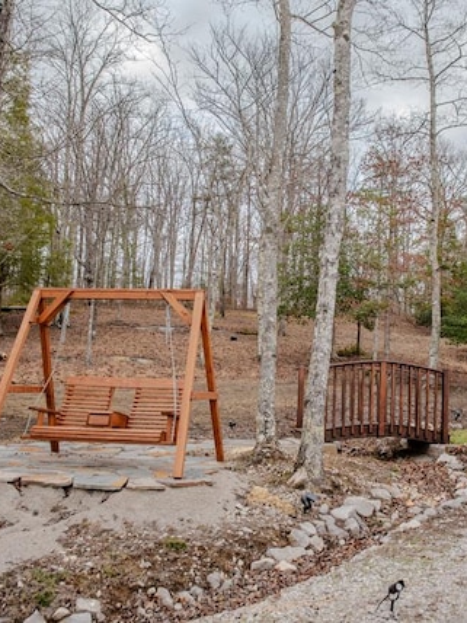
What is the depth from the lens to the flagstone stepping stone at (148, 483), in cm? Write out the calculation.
Opposite edges: (125, 486), (166, 486)
True span across the line of sight: about 32.6 cm
Span in the image = 166 - 125 = 41 px
Focal length: about 520 px
Depth = focal length * true span / span in the image = 520 * 32.6 / 41 = 413.5 cm
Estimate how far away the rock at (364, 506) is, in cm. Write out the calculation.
Opposite edges: (344, 499), (379, 510)
True span across the line of sight: about 34.1 cm
Span in the image = sqrt((379 - 344)^2 + (510 - 499)^2) = 37 px
Depth = focal length * true span / span in the image = 520 * 34.1 / 37 = 479.2 cm
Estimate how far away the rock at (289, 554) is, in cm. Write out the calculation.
Opposite edges: (266, 553), (307, 553)
True span across the line of sight: about 29.6 cm
Span in the image = 307 - 266 = 41 px
Depth = focal length * true span / span in the image = 520 * 29.6 / 41 = 375.4 cm
